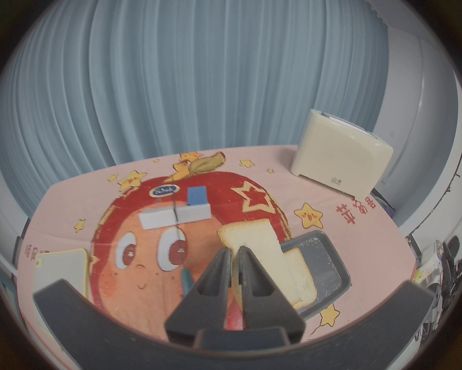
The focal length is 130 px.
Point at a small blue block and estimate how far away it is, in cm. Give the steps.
Position in the image: (198, 193)
Opposite edges: (187, 196), (206, 194)
Size in the image = √((206 − 187)² + (196 − 194)²) = 19 px
Physical size ≈ 3.9 cm
Distance from the camera = focal length × physical size / size in the image = 130 × 3.9 / 19 = 26.7 cm
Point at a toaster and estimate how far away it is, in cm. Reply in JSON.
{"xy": [340, 156], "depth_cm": 21.5}
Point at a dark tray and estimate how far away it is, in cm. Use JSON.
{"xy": [329, 273], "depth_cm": 12.9}
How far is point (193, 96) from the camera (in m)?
0.640
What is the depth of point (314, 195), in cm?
25.4
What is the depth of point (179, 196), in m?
0.242
